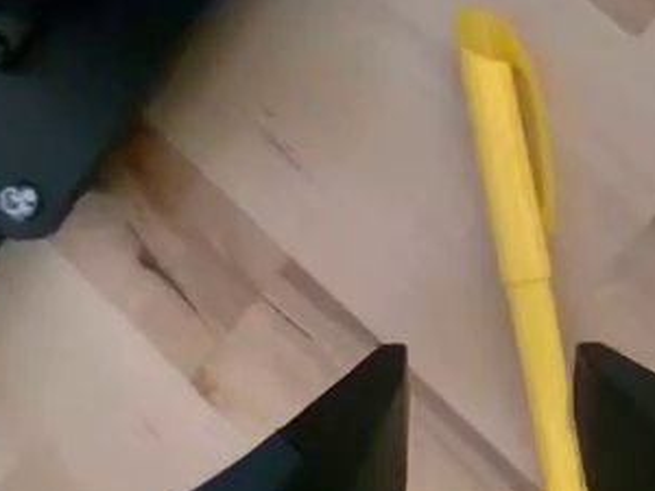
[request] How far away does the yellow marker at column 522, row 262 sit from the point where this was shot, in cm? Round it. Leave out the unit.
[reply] 16
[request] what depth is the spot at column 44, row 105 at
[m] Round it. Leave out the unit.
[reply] 0.18
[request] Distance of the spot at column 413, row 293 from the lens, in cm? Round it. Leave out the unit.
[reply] 17
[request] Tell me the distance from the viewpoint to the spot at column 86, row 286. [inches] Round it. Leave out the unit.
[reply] 8
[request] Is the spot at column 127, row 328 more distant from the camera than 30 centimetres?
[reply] nope
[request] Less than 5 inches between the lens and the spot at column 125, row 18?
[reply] nope
